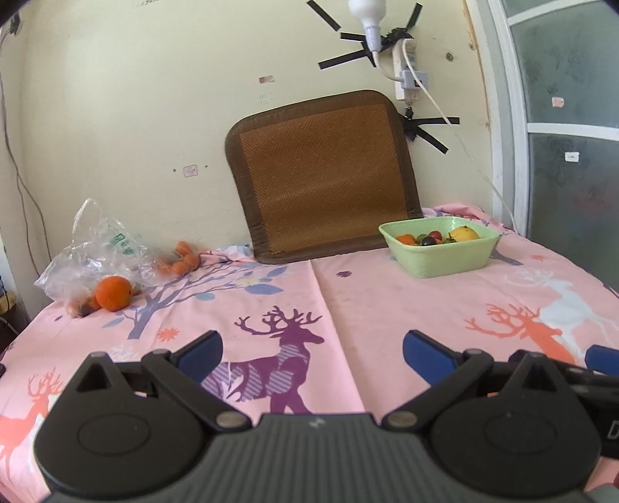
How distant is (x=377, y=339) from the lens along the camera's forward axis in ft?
0.97

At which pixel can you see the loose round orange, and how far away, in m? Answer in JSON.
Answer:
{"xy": [113, 293], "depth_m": 0.419}

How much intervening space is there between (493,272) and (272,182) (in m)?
0.47

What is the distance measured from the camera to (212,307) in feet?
1.34

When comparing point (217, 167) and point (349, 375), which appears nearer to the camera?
point (349, 375)

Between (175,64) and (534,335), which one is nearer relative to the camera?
(534,335)

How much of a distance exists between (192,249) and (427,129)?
2.083 feet

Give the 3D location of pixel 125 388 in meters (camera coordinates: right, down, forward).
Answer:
(-0.054, 0.035, 0.063)

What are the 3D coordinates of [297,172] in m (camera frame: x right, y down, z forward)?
(-0.040, -0.201, 0.598)

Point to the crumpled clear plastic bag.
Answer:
[93,248]

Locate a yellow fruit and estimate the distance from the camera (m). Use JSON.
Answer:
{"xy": [464, 233], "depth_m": 0.400}

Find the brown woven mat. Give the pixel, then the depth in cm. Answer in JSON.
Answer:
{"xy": [321, 174], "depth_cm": 60.3}

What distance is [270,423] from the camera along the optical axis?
0.06 metres

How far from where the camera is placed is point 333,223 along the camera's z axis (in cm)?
63.6

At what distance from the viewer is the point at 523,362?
0.07 meters

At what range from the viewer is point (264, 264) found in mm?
583

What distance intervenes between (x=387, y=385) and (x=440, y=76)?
27.65 inches

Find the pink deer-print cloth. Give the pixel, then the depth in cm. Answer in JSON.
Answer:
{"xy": [348, 302], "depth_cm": 37.7}

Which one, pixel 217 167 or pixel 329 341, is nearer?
pixel 329 341

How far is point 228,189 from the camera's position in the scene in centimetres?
60.9

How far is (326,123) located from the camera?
56.3 cm

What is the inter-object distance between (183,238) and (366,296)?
471mm

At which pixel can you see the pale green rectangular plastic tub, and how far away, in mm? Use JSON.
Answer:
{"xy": [441, 255], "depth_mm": 383}
